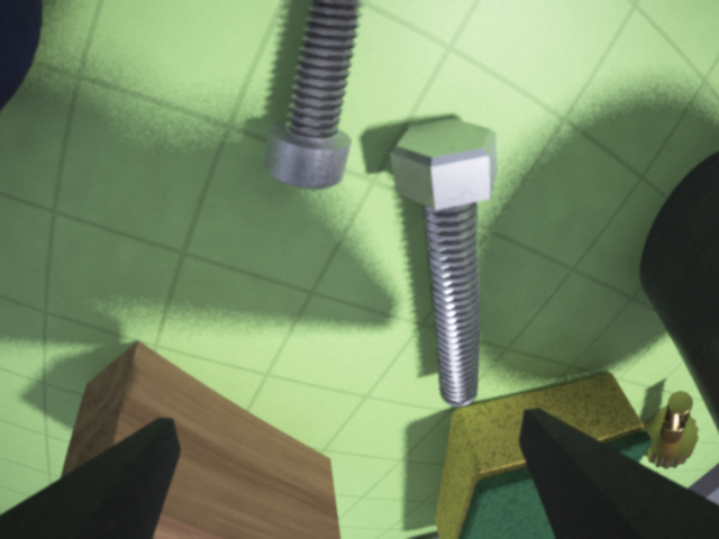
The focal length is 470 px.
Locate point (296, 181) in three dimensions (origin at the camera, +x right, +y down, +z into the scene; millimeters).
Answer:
(-11, -16, 82)

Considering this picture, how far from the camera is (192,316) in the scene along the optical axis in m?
0.116

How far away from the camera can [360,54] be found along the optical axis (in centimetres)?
8.4

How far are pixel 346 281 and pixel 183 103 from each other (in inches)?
2.24

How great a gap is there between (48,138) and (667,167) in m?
0.153

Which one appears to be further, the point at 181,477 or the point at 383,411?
the point at 383,411

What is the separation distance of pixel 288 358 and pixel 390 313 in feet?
0.103

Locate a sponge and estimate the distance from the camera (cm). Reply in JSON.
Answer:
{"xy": [501, 463], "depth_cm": 13.5}

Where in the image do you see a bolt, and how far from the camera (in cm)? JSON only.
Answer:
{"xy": [437, 182], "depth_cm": 8.2}

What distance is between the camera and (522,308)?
0.433ft

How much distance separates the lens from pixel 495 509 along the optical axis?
0.137 meters

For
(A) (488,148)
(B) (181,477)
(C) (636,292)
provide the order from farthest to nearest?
(C) (636,292) → (B) (181,477) → (A) (488,148)

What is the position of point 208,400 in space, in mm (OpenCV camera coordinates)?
(-44, 38, 129)

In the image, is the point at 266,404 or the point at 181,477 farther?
the point at 266,404

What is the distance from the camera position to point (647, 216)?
0.389 feet

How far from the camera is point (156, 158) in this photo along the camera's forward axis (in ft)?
0.295

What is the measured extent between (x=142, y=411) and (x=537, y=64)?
0.399 feet

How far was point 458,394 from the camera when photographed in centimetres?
12.8

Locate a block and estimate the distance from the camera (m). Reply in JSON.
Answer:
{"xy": [218, 456], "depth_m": 0.118}

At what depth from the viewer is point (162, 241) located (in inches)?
4.01
